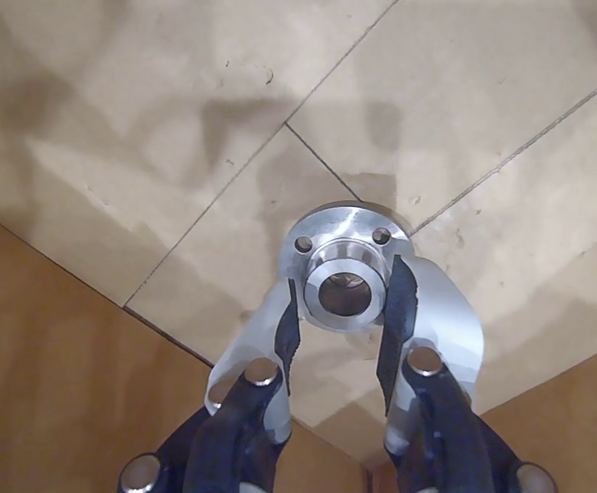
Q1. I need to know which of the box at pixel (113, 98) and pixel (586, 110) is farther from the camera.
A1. The box at pixel (113, 98).

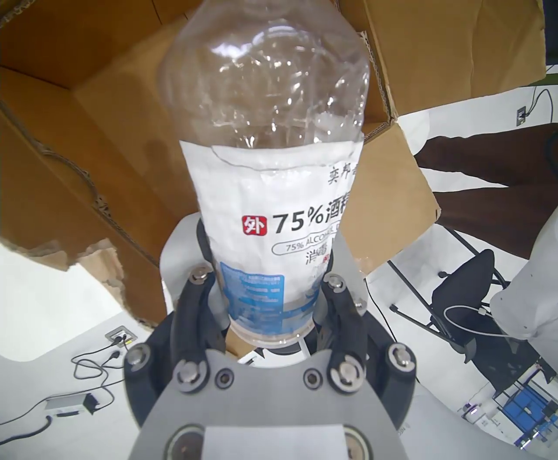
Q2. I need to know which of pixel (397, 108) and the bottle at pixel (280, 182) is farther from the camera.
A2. Pixel (397, 108).

